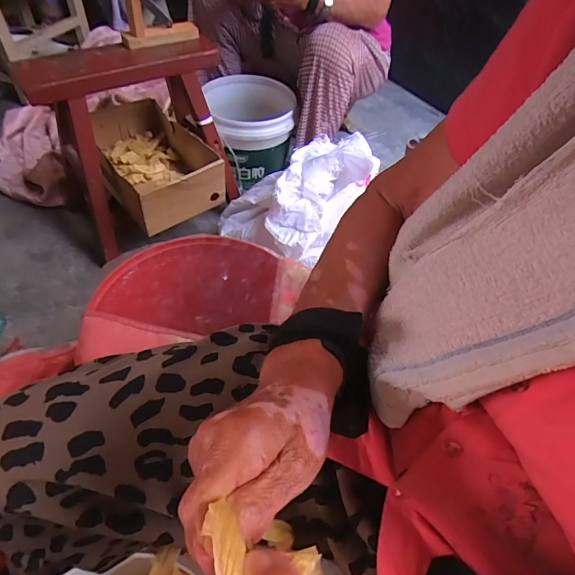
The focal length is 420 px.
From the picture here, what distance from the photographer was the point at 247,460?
0.648ft

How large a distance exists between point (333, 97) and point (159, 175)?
46.3 centimetres

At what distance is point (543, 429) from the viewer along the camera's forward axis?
0.755 ft

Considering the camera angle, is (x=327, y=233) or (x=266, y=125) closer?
(x=327, y=233)

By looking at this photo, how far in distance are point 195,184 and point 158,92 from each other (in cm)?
47.2

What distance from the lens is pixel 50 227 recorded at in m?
1.075

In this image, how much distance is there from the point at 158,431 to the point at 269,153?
89.5 centimetres

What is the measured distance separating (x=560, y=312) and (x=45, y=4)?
1847 millimetres

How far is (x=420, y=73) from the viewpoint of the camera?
5.085 ft

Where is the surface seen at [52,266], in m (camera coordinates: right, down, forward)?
(-0.569, -0.051, 1.015)

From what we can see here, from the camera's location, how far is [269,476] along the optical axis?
20.4 cm

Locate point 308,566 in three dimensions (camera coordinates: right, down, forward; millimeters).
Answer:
(9, 120, 181)

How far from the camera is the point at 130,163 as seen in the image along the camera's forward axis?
1.013 meters

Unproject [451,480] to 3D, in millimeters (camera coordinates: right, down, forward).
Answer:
(103, 122, 264)

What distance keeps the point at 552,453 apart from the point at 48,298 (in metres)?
1.013

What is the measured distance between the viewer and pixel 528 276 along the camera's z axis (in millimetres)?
247

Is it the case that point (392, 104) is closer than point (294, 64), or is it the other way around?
point (294, 64)

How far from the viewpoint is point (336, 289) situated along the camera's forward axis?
0.320 meters

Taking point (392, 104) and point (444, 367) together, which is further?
point (392, 104)

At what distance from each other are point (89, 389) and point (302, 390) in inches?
7.26

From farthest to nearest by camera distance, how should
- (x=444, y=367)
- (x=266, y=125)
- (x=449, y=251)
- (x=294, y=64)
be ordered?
(x=294, y=64) → (x=266, y=125) → (x=449, y=251) → (x=444, y=367)

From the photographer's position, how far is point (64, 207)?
111.1 cm

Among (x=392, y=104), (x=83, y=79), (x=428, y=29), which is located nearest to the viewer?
(x=83, y=79)
